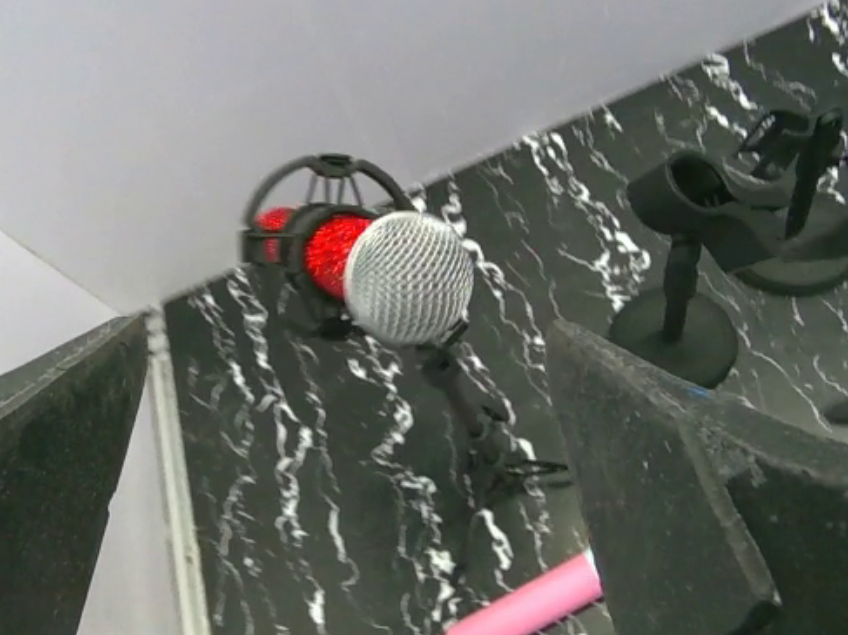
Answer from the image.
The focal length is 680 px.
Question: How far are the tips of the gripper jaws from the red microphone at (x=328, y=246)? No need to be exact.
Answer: about 19 centimeters

